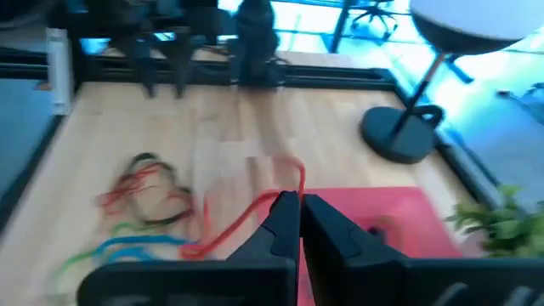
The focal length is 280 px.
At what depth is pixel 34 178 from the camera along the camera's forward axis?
40.0 cm

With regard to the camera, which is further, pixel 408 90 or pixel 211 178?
pixel 408 90

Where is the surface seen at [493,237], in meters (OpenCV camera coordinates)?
(0.290, 0.112, 0.365)

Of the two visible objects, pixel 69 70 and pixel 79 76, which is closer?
pixel 69 70

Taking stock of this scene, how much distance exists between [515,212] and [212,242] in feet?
1.329

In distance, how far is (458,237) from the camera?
42.0 cm

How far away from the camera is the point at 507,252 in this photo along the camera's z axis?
343mm

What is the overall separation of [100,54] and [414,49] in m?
3.562

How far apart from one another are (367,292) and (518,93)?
13.032ft

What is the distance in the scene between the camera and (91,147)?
1.492 feet

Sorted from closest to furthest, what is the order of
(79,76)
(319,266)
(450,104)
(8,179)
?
(319,266) → (8,179) → (79,76) → (450,104)

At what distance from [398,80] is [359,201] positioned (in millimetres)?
478

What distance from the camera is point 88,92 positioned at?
0.550m

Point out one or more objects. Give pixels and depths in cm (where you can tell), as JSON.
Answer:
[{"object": "bin", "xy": [382, 213], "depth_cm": 45.1}, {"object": "red rubber band", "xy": [242, 216]}]

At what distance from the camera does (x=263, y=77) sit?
642 mm

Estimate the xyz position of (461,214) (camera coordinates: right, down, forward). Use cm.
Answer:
(26.3, 8.7, 39.0)

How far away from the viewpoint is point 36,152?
1.413ft

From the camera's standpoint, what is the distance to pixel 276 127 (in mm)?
565
